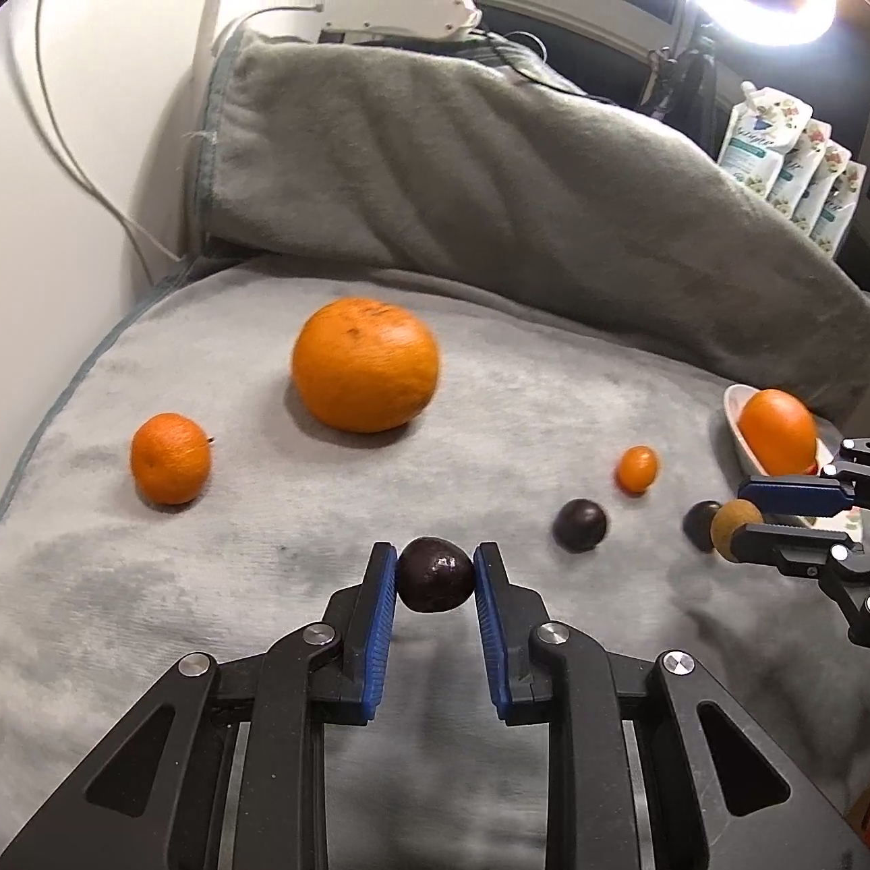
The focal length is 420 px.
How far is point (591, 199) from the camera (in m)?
0.25
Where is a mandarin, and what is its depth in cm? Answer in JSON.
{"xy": [169, 457], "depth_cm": 13.6}
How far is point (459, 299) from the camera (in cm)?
32.2
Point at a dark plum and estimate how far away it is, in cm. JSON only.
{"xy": [436, 574], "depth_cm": 10.9}
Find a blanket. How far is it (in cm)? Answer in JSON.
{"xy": [242, 607], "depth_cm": 12.6}
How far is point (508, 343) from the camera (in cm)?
28.9
